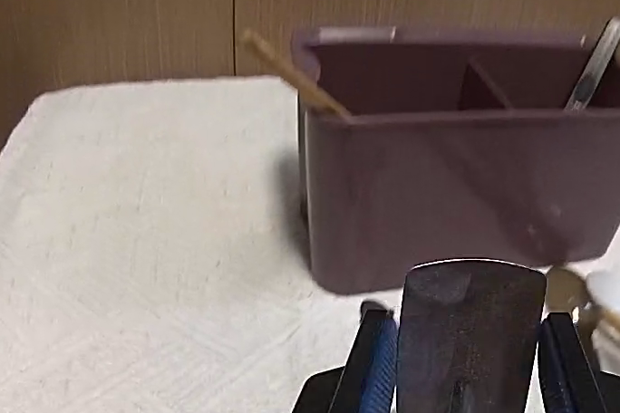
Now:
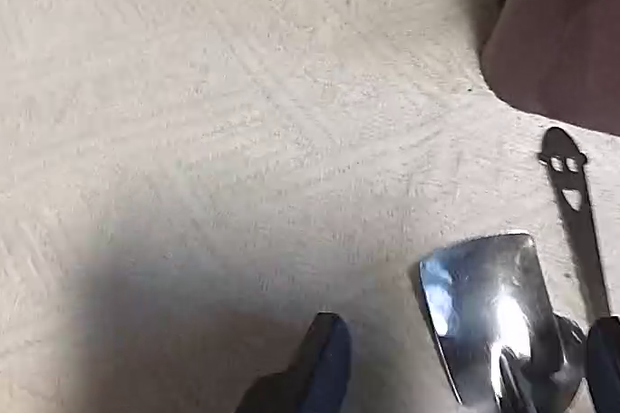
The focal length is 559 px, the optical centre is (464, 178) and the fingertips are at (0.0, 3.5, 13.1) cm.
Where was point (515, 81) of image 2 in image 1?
[335, 277]
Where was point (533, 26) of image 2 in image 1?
[326, 244]
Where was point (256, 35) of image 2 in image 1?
[169, 303]
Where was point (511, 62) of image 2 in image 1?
[328, 266]
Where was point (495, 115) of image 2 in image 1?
[329, 305]
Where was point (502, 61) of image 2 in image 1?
[322, 268]
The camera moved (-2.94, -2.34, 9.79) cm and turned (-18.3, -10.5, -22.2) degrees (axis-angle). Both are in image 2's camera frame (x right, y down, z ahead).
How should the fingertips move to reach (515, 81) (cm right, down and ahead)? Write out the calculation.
Same point in image 1: (335, 277)
Lens distortion: too large to triangulate
Estimated depth ≈ 17.7 cm
Right of the camera = (x - centre x) * depth / focal length = (515 - 464) * 17.7 / 559 = 1.6 cm
Down from the camera = (y - centre y) * depth / focal length = (81 - 178) * 17.7 / 559 = -3.1 cm
From the fingertips = (right, down, depth) - fingertips = (1.6, -3.1, 17.7) - (0.0, 3.5, 13.1) = (1.6, -6.6, 4.6) cm
Between the fingers? no
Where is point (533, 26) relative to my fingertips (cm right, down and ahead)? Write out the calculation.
Same point in image 1: (326, 244)
Lens distortion: too large to triangulate
Estimated depth ≈ 15.9 cm
Right of the camera ≈ 2.0 cm
Down from the camera ≈ -4.5 cm
From the fingertips = (right, down, depth) - fingertips = (2.0, -4.5, 15.9) - (0.0, 3.5, 13.1) = (2.0, -8.0, 2.8) cm
Between the fingers? no
